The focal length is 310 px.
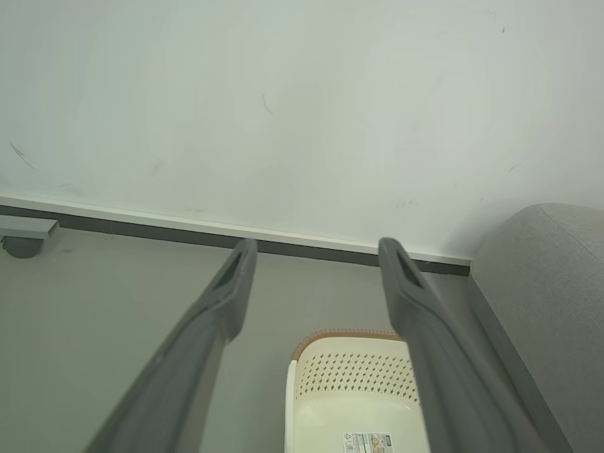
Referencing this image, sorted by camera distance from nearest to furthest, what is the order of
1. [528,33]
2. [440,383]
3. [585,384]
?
[440,383] < [585,384] < [528,33]

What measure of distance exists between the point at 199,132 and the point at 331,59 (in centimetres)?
29.1

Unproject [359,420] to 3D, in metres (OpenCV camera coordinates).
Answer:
(0.100, 0.339, 0.513)

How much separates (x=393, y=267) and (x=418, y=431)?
53.9cm

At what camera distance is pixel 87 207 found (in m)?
0.695

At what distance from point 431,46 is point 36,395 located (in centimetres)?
88.4

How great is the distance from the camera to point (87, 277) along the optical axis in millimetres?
635

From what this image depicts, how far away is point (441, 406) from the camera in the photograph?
66 mm

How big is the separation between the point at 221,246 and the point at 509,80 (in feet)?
2.419

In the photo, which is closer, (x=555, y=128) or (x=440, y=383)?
(x=440, y=383)

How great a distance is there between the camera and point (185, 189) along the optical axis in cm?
69.5

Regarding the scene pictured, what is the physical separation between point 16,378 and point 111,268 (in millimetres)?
256

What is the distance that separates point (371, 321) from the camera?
695 mm

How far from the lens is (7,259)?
0.628 meters

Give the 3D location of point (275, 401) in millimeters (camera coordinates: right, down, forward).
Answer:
(-45, 301, 514)

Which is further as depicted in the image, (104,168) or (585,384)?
(104,168)

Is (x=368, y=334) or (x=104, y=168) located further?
(x=104, y=168)

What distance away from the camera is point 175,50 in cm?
54.7

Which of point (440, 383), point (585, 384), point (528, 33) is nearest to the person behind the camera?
point (440, 383)

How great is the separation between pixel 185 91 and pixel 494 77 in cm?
60.4

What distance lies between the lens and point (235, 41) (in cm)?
54.5

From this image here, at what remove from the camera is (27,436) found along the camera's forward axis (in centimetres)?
40.2

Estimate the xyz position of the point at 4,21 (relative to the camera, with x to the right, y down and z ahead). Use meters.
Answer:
(-0.498, -0.344, 0.502)
